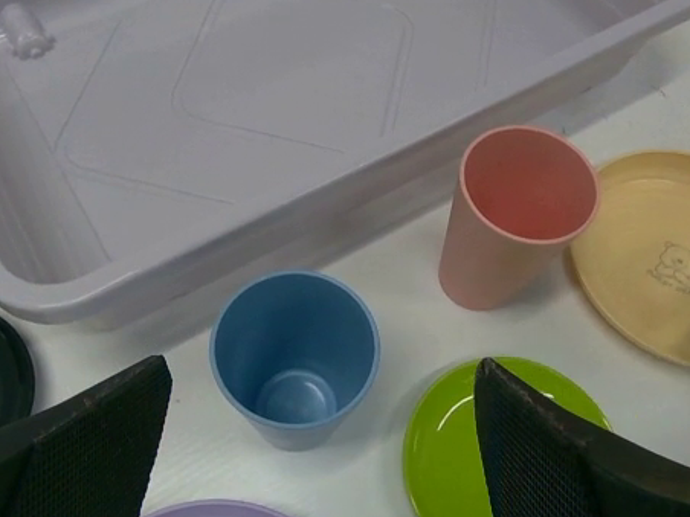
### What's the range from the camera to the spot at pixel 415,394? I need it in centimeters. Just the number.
42.8

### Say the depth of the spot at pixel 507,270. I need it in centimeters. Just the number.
38.9

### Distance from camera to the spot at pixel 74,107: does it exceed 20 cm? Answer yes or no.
yes

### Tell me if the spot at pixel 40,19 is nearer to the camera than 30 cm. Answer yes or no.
no

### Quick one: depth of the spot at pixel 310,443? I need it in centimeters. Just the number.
36.3

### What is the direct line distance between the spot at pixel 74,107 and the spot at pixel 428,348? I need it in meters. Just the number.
0.367

